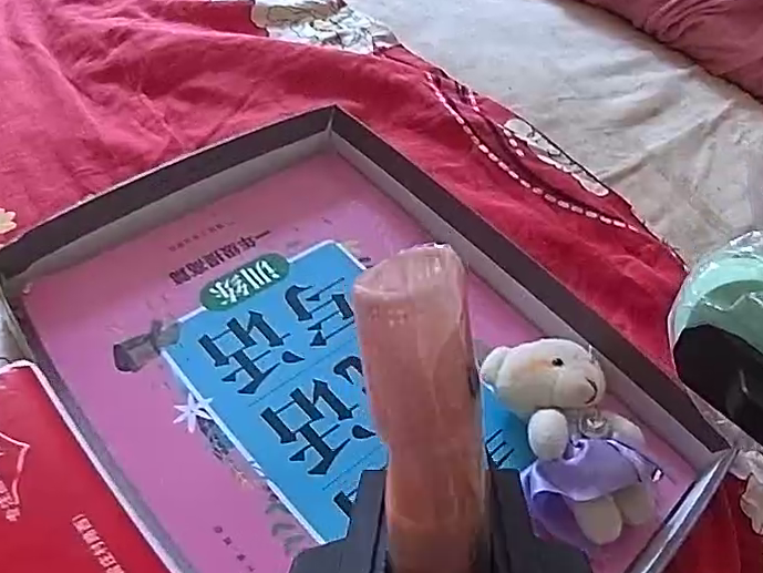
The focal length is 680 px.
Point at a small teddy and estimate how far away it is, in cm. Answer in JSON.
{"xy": [574, 439], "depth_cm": 28.9}
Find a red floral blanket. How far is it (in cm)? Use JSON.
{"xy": [31, 62], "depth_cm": 41.2}
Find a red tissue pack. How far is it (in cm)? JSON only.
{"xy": [42, 539], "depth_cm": 16.0}
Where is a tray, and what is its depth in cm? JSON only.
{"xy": [119, 294], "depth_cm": 30.8}
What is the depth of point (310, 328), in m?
0.326
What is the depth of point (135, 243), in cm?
32.8
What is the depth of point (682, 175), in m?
0.498
